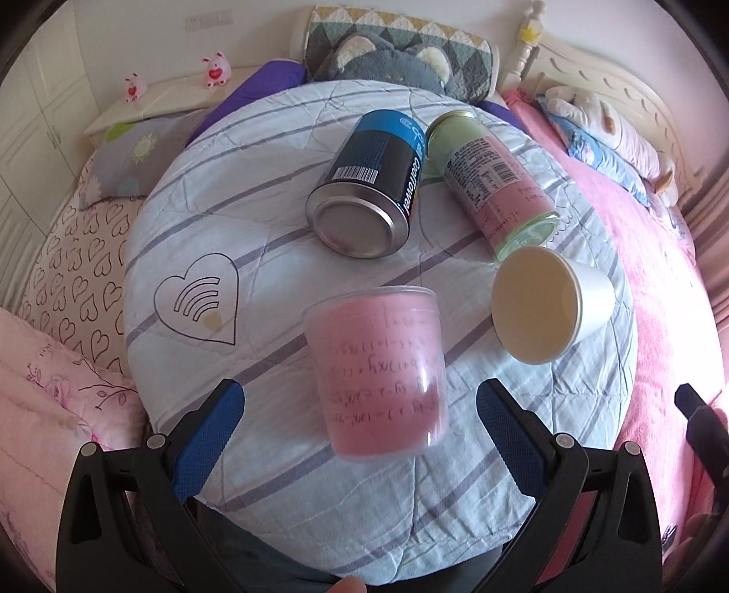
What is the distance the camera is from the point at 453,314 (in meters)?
0.181

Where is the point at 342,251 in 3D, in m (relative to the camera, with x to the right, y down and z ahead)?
(-0.010, -0.032, 0.184)

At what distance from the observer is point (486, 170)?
181 mm

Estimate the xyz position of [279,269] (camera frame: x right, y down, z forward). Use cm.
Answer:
(-5.1, -2.0, 17.8)

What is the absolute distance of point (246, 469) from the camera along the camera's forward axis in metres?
0.124

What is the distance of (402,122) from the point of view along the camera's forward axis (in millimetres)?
179

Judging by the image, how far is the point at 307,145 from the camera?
241 mm

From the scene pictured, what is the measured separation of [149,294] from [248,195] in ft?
0.359

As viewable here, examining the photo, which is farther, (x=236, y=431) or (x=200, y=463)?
(x=236, y=431)

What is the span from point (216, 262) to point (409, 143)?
0.157m

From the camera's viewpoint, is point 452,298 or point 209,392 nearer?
point 209,392

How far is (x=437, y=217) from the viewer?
0.220m

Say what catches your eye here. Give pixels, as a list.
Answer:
- clear plastic cup [380, 372]

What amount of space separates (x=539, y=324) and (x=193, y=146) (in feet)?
1.158

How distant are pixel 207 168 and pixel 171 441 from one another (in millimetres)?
237

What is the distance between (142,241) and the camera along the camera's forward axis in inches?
6.90

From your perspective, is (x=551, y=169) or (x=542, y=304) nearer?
(x=542, y=304)

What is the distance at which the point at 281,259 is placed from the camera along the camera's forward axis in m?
0.181
